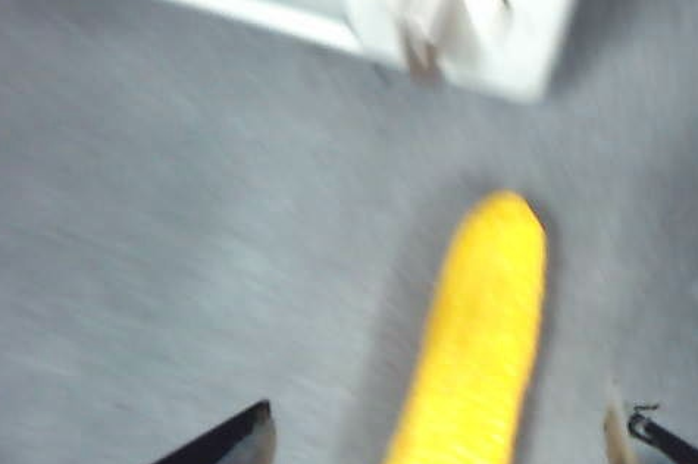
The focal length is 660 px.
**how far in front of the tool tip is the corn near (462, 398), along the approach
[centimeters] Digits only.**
6.5

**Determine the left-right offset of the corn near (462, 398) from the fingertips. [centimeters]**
right: 0.6

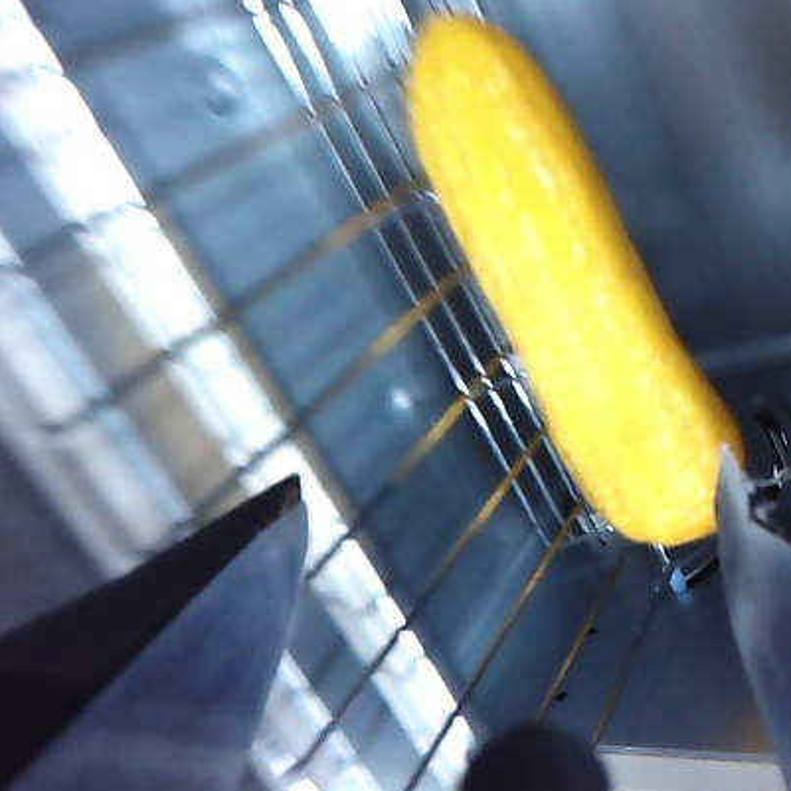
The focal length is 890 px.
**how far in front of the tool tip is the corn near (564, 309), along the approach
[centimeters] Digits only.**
7.3

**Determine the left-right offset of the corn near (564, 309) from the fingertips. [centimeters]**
right: 1.0

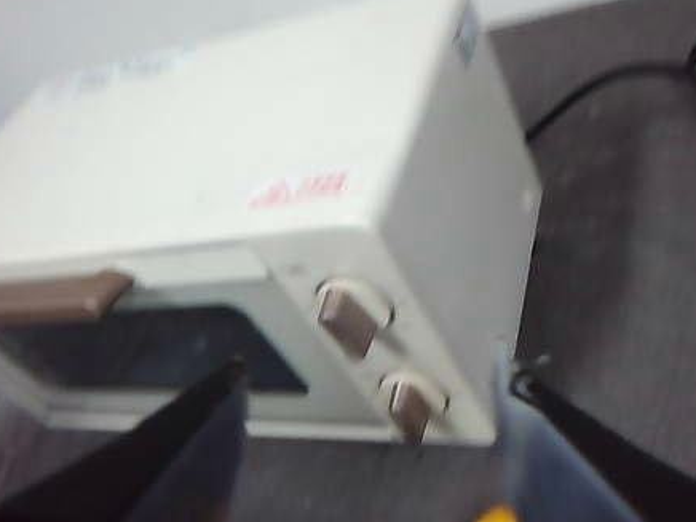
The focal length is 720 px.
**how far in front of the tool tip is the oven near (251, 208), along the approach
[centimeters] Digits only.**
18.8

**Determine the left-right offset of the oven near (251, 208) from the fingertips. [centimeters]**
left: 5.4

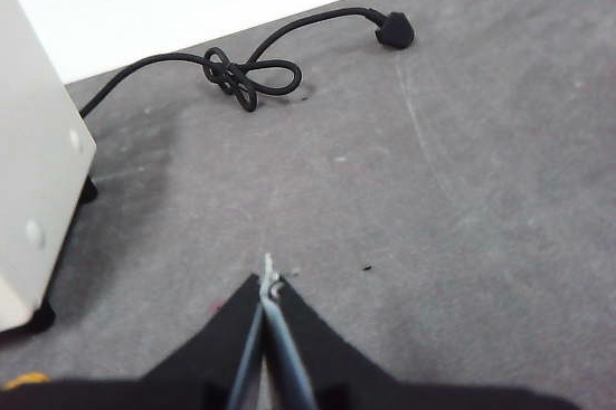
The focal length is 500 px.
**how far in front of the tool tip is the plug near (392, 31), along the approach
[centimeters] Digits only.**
41.8

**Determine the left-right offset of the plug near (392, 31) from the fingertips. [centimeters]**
right: 12.8

